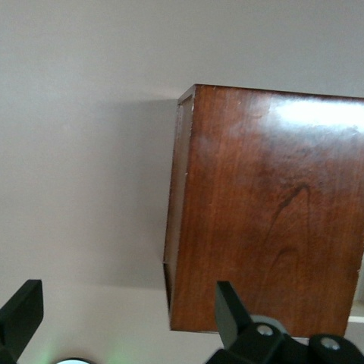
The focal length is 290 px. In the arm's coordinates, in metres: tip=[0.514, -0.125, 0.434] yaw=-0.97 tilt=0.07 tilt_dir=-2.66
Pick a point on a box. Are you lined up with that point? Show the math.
Box: pixel (274, 204)
Going straight down, the gripper lands at: (143, 182)
Error right in the picture ≈ 0.178 m
Error up in the picture ≈ -0.003 m
Picture right, in the arm's axes = (cos(yaw), sin(yaw)) = (cos(-0.97), sin(-0.97)) = (0.565, -0.825)
Picture up, in the arm's axes = (-sin(yaw), cos(yaw)) = (0.825, 0.565)
Move = error right × picture right + error up × picture up = 0.178 × (0.565, -0.825) + (-0.003) × (0.825, 0.565) = (0.098, -0.149) m
Goal = tip + move = (0.514, -0.125) + (0.098, -0.149) = (0.612, -0.274) m
Length of the move = √(0.098² + (-0.149)²) = 0.178 m
Lined up (within 0.02 m)? 0.178 ≥ 0.02, so no
